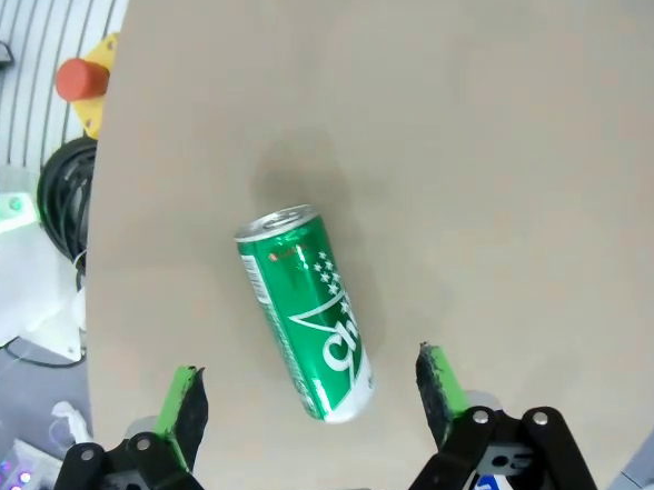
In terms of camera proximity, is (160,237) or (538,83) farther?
(160,237)

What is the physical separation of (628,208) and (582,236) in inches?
1.62

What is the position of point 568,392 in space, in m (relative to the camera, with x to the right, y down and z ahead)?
(0.190, 0.113, 0.260)

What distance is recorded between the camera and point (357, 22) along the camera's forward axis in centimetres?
21.7

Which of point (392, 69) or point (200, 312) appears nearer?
point (392, 69)

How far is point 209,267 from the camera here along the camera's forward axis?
288 mm

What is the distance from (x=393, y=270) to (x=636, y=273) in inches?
7.04

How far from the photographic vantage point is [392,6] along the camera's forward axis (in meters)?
0.210

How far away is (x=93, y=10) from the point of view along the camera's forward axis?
0.376m

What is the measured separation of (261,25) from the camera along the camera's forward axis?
22.8 cm

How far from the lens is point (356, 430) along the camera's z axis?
1.016ft

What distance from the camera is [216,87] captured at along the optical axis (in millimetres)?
246

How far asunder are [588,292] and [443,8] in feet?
0.676

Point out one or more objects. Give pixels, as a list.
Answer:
- green can (306, 315)

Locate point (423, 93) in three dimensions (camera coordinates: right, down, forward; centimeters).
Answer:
(5.7, -8.9, 22.3)

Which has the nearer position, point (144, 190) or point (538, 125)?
point (538, 125)

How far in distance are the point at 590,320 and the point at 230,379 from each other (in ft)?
0.935

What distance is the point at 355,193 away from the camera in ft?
0.818
